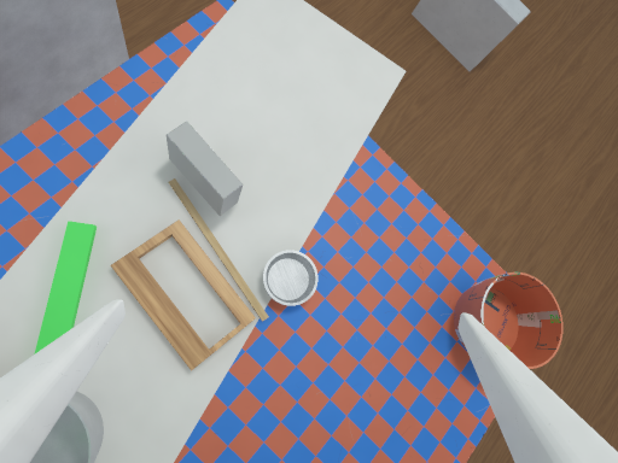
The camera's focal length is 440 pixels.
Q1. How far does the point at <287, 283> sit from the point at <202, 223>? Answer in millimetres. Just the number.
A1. 113

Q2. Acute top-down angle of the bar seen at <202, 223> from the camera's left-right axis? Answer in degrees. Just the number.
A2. 54

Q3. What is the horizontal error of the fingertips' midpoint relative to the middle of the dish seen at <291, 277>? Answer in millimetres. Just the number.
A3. 92

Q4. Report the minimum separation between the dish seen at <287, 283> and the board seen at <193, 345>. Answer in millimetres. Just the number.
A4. 25

